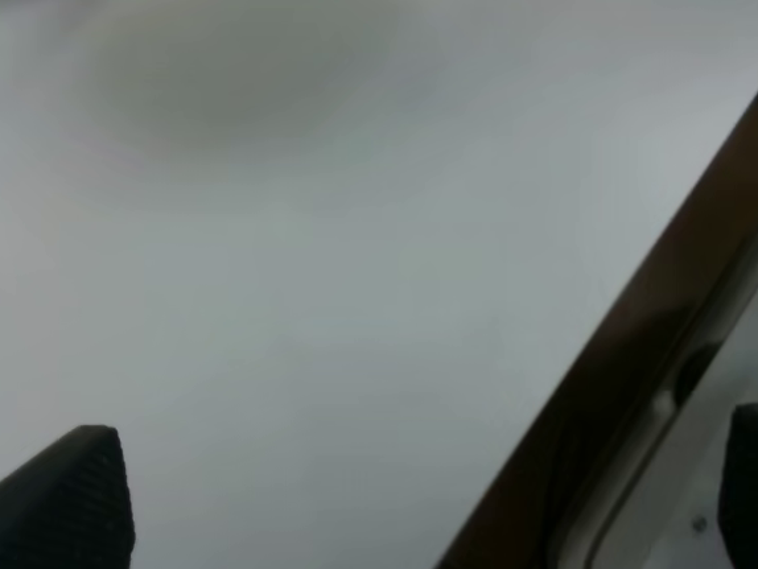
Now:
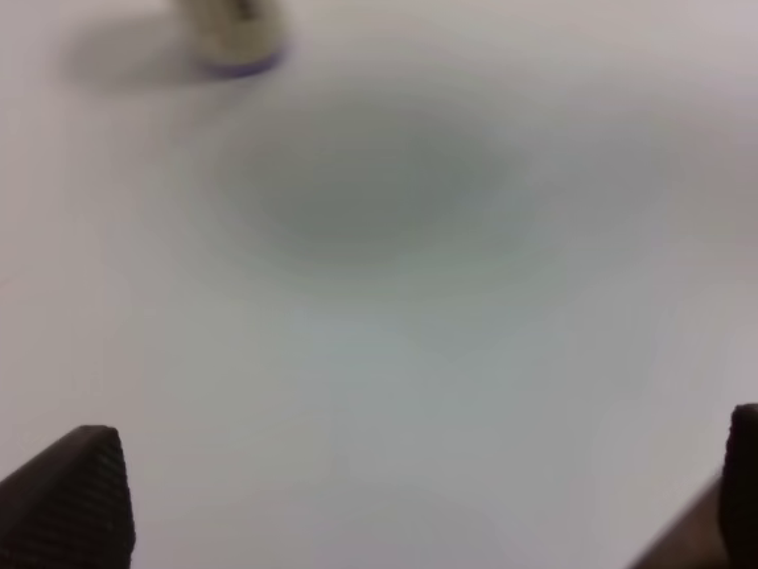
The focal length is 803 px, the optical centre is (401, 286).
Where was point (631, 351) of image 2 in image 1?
[548, 187]
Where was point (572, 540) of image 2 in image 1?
[520, 378]
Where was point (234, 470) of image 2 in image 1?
[195, 387]
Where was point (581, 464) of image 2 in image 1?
[517, 307]
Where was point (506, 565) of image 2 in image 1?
[465, 415]
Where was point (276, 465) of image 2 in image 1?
[234, 373]
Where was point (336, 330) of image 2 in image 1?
[259, 230]
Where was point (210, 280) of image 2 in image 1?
[120, 205]
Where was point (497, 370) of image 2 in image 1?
[423, 235]
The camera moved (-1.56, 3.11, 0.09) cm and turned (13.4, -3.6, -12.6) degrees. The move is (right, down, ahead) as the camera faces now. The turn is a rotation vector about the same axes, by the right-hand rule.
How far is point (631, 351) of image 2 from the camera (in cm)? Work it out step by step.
Same point in image 1: (548, 187)
Lens distortion: small
Corrected for the turn = (548, 187) rotated by (-13.4, 3.6, 12.6) degrees = (599, 415)
Disparity in y = 415 − 351 = 64 px
Pixels from centre = 415 − 286 = 129 px
Depth = (focal length × move down − pixels from centre × move ahead) ÷ disparity = (803 × 3.11 − 129 × 0.09) ÷ 64 = (2497.33 − 11.61) ÷ 64 = 2485.72 ÷ 64 = 38.8 cm
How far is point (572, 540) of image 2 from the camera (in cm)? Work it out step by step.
Same point in image 1: (520, 378)
Lens distortion: small
Corrected for the turn = (520, 378) rotated by (-13.4, 3.6, 12.6) degrees = (534, 610)
Disparity in y = 610 − 540 = 70 px
Pixels from centre = 610 − 286 = 324 px
Depth = (focal length × move down − pixels from centre × move ahead) ÷ disparity = (803 × 3.11 − 324 × 0.09) ÷ 70 = (2497.33 − 29.16) ÷ 70 = 2468.17 ÷ 70 = 35.3 cm
